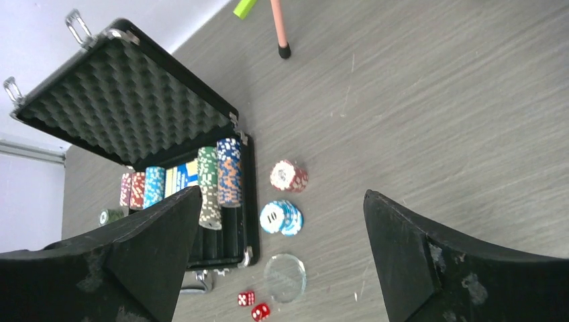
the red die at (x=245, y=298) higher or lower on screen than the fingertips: Lower
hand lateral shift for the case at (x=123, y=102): Left by 23.8 centimetres
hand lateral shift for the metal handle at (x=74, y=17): Left by 23.4 centimetres
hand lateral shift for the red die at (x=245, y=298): Left by 5.4 centimetres
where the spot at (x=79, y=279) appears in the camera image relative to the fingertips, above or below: Below
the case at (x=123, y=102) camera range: 42.6 centimetres
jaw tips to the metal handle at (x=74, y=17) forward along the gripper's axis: 24.5 centimetres
